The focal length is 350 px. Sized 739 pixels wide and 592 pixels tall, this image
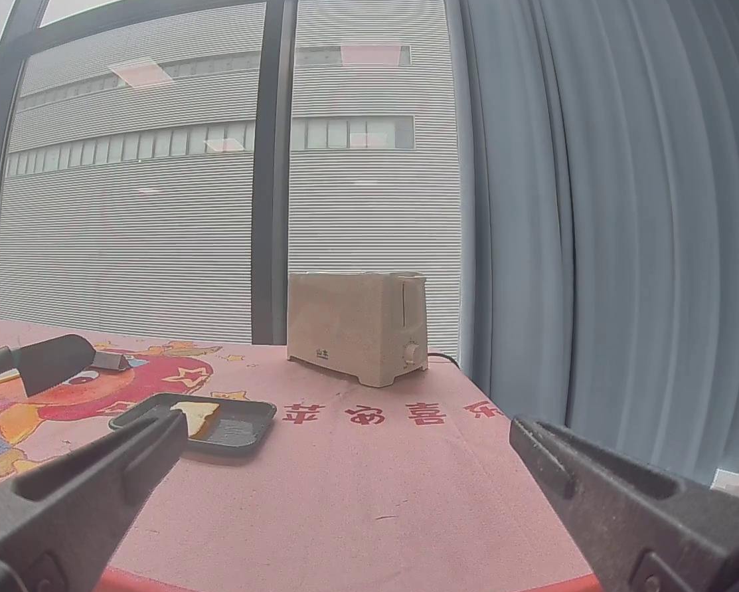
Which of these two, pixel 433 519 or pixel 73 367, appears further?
pixel 73 367

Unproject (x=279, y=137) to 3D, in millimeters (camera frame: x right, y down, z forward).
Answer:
(-274, -478, 966)

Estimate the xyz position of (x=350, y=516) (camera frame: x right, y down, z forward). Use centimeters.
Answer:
(-1.2, 15.7, 22.7)

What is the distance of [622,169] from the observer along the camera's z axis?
2.689ft

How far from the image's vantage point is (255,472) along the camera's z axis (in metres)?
0.272

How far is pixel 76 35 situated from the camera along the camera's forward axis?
0.996 meters

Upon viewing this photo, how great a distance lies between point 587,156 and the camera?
81.5cm

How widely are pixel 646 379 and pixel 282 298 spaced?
44.51 inches

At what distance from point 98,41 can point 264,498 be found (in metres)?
1.861

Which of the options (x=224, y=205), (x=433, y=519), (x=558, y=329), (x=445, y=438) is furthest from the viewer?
(x=224, y=205)

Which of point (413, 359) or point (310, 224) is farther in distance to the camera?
point (310, 224)

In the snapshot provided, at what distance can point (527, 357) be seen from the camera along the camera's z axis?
0.801 metres

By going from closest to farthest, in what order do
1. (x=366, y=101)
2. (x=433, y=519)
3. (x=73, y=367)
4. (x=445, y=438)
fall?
(x=433, y=519) < (x=445, y=438) < (x=73, y=367) < (x=366, y=101)

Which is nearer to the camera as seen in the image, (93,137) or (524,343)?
(524,343)

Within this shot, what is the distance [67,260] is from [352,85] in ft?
4.357

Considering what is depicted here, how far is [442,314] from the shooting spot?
1.078 metres

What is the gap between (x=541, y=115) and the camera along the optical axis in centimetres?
73.0

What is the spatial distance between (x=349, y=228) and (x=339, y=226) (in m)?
0.031

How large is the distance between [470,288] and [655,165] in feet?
2.303

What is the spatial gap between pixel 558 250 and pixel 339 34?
982mm

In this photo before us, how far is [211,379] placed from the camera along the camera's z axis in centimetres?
49.2

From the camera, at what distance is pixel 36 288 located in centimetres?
114.8

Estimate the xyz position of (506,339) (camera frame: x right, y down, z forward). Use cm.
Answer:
(33.7, 11.3, 83.7)
